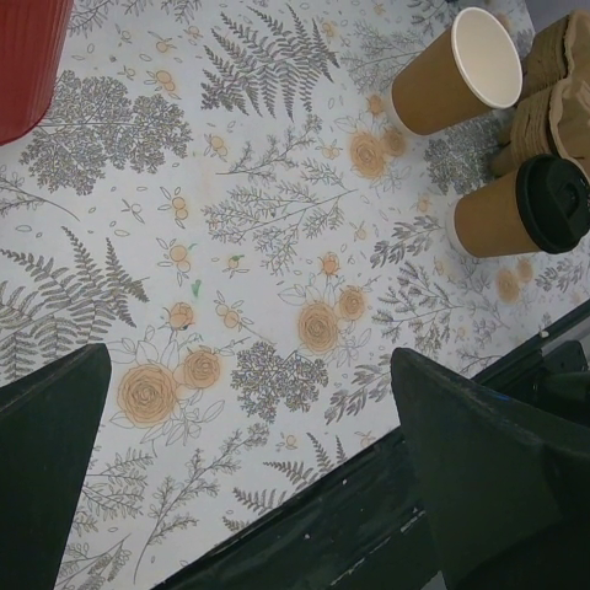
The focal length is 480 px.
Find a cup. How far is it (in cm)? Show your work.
Location: (466, 74)
Opposite edges: (424, 50), (485, 111)
Size in pixels = √((485 − 424)² + (111 − 50)²) = 86 px
Real size ≈ 7.4 cm
Distance = focal length × real size ÷ size in pixels = 480 × 7.4 ÷ 86 = 41.3 cm
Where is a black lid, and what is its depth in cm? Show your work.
Location: (553, 189)
Opposite edges: (552, 157), (559, 252)
Size in pixels = √((559 − 552)² + (252 − 157)²) = 95 px
Real size ≈ 8.1 cm
Distance = focal length × real size ÷ size in pixels = 480 × 8.1 ÷ 95 = 40.9 cm
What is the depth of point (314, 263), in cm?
39.6
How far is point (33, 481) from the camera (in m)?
0.10
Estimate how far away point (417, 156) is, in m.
0.48
